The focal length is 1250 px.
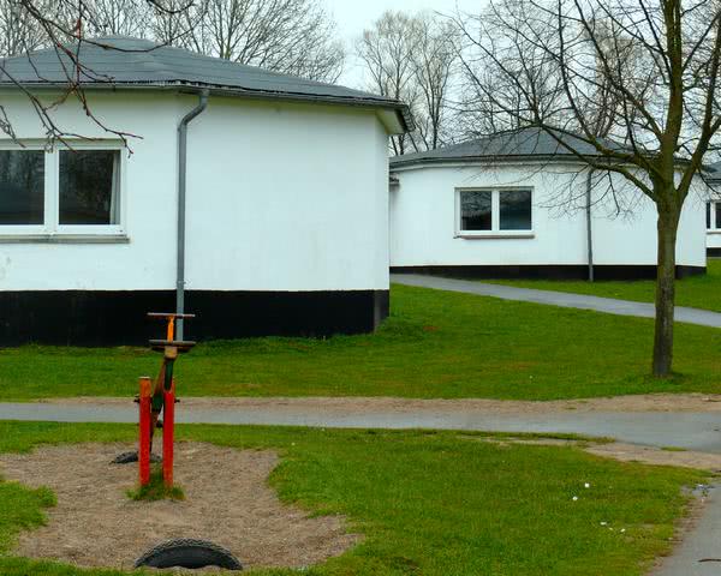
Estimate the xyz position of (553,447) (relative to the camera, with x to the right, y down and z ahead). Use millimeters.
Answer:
(1743, 1439, 11320)

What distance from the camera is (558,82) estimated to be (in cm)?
1614

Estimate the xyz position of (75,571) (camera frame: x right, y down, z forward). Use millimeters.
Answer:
(-1420, 1414, 6230)

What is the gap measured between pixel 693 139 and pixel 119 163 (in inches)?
347

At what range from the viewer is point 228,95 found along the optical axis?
19875mm

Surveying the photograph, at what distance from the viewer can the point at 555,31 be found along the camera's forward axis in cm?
1558

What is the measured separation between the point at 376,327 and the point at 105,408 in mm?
8190

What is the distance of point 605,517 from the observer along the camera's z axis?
320 inches

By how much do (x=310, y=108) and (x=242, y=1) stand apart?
30.4 metres

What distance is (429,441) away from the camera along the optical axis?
37.7ft

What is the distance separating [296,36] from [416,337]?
105 ft

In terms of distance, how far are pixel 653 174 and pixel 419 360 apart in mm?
4855

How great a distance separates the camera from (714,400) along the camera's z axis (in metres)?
15.0

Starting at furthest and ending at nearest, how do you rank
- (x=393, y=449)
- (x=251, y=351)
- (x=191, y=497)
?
(x=251, y=351), (x=393, y=449), (x=191, y=497)

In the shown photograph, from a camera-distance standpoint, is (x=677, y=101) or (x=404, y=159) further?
(x=404, y=159)

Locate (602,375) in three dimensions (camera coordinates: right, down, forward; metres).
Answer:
(3.32, 1.19, 17.17)

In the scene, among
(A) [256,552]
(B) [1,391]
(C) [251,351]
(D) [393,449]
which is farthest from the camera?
(C) [251,351]

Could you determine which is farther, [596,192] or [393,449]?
[596,192]

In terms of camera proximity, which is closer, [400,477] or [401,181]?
[400,477]

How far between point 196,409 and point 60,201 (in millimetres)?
6802

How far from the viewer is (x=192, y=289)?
784 inches

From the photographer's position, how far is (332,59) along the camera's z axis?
5675 centimetres

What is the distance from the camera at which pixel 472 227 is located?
3428cm
